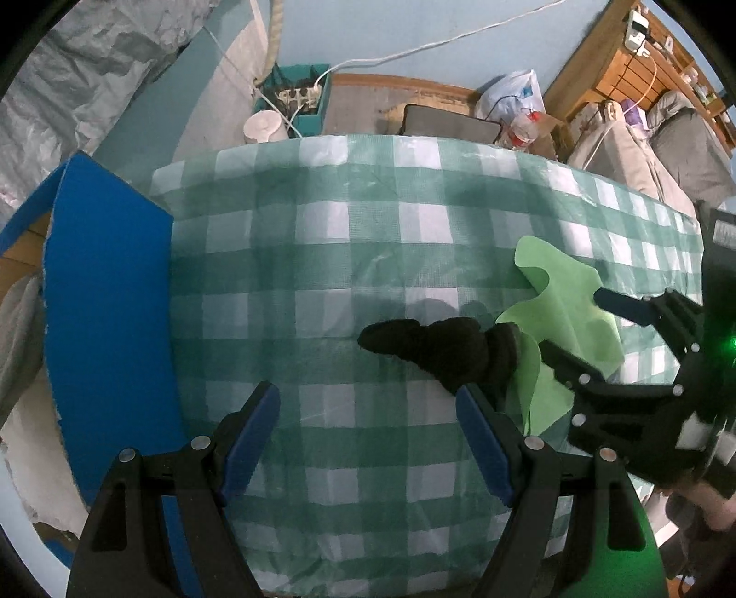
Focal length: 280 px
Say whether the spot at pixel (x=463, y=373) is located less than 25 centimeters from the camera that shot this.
yes
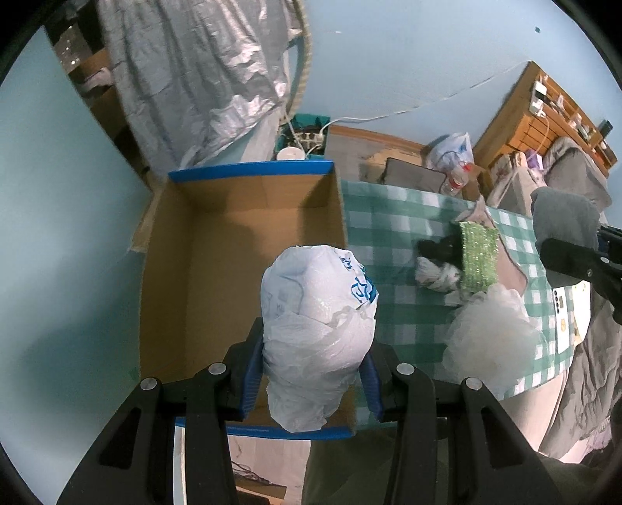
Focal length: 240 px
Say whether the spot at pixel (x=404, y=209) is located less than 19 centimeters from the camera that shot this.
no
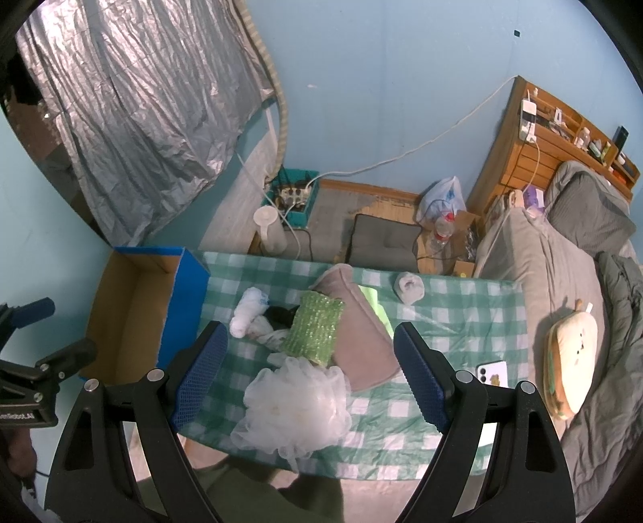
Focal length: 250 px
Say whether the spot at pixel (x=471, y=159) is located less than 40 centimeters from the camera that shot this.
no
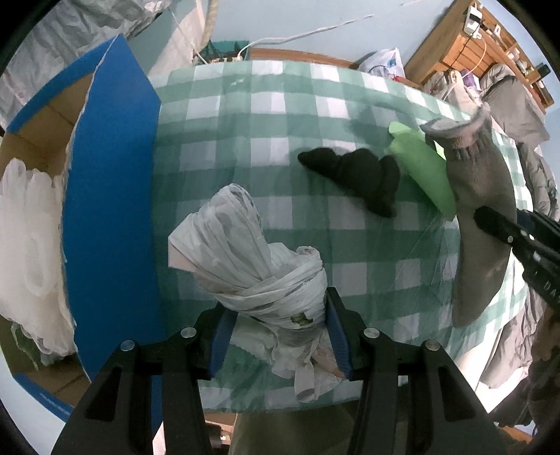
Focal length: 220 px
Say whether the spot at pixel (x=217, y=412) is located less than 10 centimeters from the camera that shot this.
no
